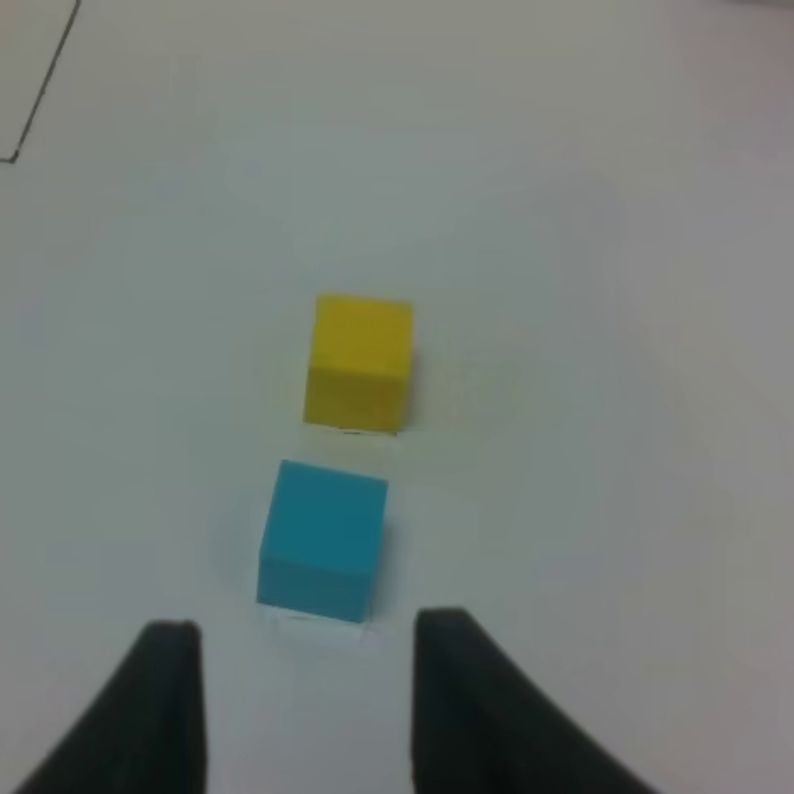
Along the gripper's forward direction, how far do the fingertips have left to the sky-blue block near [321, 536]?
22.0cm
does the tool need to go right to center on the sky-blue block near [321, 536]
yes
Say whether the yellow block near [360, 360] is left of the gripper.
no
